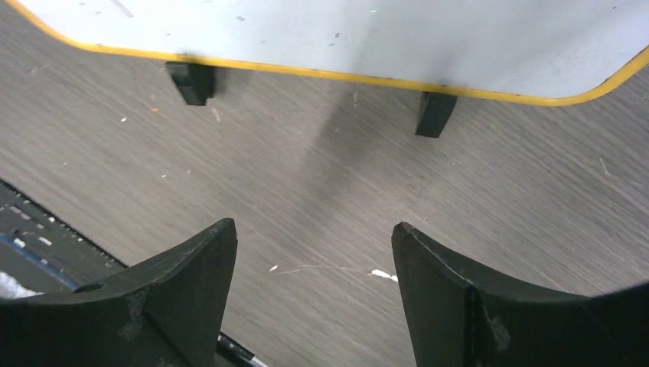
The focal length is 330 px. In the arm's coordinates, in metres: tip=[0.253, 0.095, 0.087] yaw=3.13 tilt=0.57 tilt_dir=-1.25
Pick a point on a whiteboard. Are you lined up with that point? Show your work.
Whiteboard: at (539, 50)
Going straight down, the gripper lands at: (339, 176)
Error right in the image ≈ 0.087 m
Error up in the image ≈ 0.075 m
Image right, in the arm's axes = (cos(yaw), sin(yaw)) = (cos(3.13), sin(3.13)) = (-1.000, 0.012)
Image up, in the arm's axes = (-sin(yaw), cos(yaw)) = (-0.012, -1.000)
Move = error right × image right + error up × image up = 0.087 × (-1.000, 0.012) + 0.075 × (-0.012, -1.000) = (-0.088, -0.074) m
New position = tip + move = (0.253, 0.095) + (-0.088, -0.074) = (0.165, 0.021) m
Distance to move = √((-0.088)² + (-0.074)²) = 0.115 m
Lined up (within 0.02 m)? 0.115 ≥ 0.02, so no
